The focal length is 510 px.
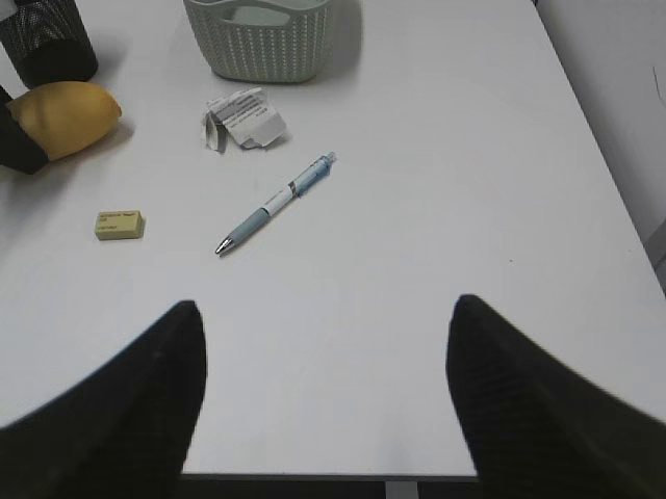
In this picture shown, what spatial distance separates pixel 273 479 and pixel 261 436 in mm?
26

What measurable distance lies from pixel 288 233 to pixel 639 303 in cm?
27.1

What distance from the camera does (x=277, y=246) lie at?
40.6 centimetres

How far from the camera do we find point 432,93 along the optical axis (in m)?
0.531

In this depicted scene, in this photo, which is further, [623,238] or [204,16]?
[204,16]

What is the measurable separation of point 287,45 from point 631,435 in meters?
0.473

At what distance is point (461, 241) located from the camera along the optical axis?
414mm

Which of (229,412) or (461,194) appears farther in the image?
(461,194)

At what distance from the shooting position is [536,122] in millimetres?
506

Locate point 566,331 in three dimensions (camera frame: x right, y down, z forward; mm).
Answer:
(165, 72, 368)

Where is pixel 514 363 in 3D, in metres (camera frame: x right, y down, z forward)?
(0.031, 0.023, 0.088)

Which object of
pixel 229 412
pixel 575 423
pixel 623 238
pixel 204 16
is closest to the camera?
pixel 575 423

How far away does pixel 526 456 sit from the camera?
8.1 centimetres

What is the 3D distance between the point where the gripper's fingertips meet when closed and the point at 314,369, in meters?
0.234

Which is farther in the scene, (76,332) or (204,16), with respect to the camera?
(204,16)

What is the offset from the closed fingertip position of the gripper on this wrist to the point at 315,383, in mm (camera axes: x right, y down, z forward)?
(-12, 75, 218)

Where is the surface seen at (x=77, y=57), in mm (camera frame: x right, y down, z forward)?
(-255, -172, 510)

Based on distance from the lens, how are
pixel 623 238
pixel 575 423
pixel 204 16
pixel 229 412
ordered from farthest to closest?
1. pixel 204 16
2. pixel 623 238
3. pixel 229 412
4. pixel 575 423

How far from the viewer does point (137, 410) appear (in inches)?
3.24

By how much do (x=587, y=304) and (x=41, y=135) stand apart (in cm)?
45.1

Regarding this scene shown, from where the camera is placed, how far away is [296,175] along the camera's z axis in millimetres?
455

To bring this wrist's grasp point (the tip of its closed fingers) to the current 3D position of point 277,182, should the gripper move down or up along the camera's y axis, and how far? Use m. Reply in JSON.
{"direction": "up", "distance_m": 0.068}

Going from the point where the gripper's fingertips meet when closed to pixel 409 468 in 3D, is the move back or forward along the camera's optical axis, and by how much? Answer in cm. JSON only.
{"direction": "forward", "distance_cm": 18.8}

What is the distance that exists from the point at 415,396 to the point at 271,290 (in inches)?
5.03

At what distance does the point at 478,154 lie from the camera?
1.563 feet

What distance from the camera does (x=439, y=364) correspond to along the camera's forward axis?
0.349m

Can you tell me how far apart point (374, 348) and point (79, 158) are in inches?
12.35
